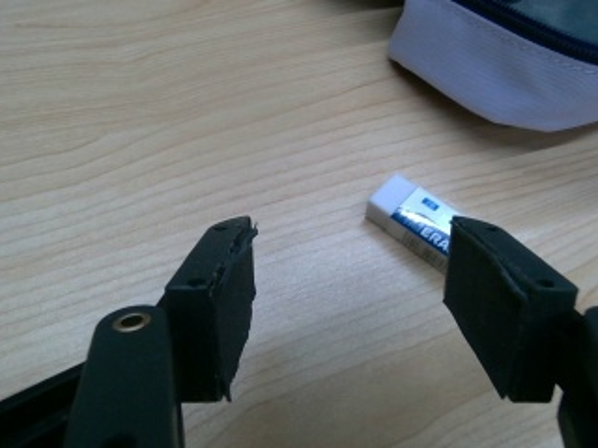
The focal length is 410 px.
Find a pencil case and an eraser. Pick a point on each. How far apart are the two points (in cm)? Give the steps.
Pencil case: at (550, 64), depth ≈ 13.4 cm
Eraser: at (412, 215), depth ≈ 13.6 cm
Gap across the image ≈ 6.8 cm
Depth gap = 13.6 - 13.4 = 0.2 cm
Straight-line distance = √(gap across the image² + depth gap²) = √(6.8² + 0.2²) = 6.8 cm
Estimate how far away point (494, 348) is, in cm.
7.8
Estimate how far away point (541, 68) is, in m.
0.136
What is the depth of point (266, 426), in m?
0.111
